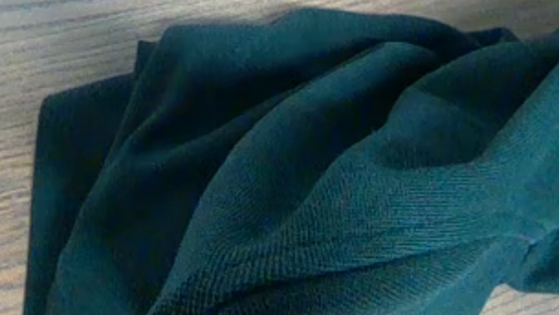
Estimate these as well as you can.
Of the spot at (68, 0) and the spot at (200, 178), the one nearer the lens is the spot at (200, 178).
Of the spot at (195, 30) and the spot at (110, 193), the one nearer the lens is the spot at (110, 193).
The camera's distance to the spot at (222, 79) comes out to 30.4 centimeters.
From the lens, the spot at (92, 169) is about 28.7 centimeters away.
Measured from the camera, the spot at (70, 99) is 30.0 centimeters away.
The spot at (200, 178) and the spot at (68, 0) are 13.6 centimeters apart.
